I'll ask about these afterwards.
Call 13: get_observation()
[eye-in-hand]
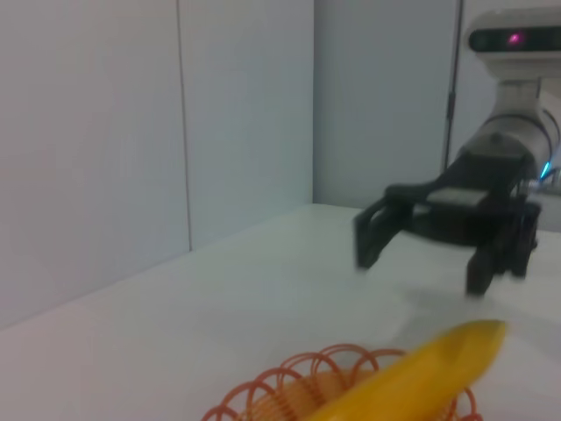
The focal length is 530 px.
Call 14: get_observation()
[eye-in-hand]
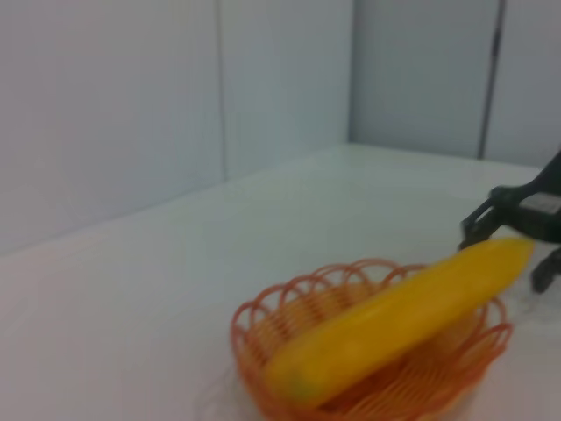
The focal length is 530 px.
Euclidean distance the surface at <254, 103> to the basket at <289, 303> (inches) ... 18.3
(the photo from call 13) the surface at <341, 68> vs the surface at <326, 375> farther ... surface at <341, 68>
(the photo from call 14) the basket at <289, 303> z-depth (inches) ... 12.7
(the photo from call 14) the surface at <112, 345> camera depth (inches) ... 14.1
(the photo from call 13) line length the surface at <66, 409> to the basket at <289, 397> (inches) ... 6.7
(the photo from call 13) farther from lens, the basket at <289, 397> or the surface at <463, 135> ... surface at <463, 135>
